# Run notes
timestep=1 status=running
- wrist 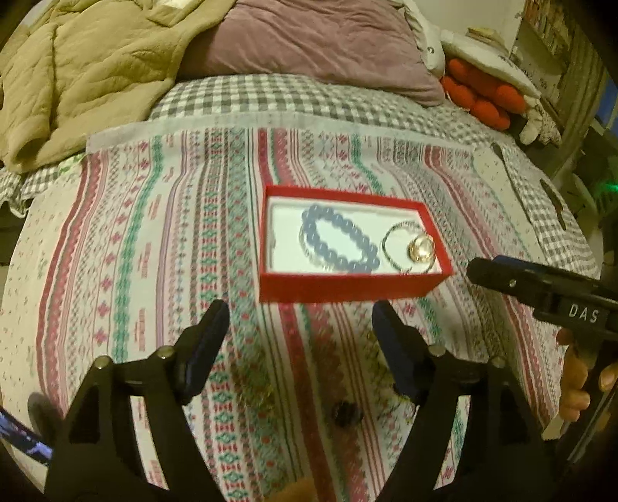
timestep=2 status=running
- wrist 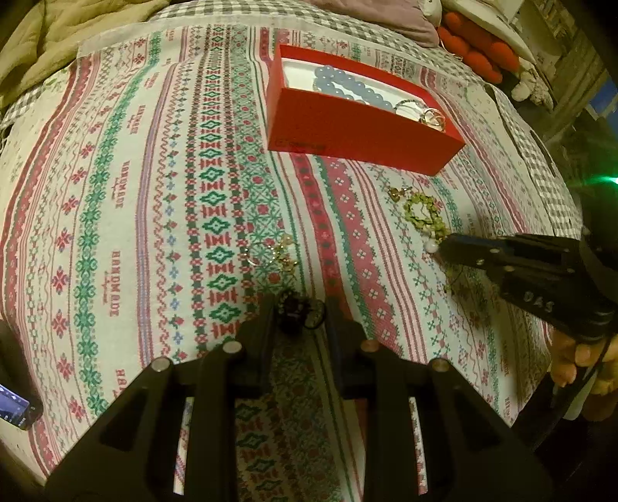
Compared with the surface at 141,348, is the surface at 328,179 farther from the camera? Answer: yes
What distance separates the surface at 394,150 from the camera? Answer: 18.4 cm
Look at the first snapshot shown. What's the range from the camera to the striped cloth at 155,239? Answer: 21.7 cm
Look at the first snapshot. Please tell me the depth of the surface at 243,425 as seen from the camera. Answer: 14.2 cm
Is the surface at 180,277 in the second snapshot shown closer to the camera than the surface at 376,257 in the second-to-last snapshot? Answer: yes
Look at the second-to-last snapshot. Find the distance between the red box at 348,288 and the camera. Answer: 19.0 cm
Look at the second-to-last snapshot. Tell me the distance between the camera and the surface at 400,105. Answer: 46.6 cm
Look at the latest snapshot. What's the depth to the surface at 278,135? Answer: 16.1 cm
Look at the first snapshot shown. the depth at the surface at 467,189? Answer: 36.5 cm
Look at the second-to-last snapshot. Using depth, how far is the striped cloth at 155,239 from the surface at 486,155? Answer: 70.6 cm
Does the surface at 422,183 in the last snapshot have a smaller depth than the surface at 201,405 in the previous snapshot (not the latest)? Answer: no
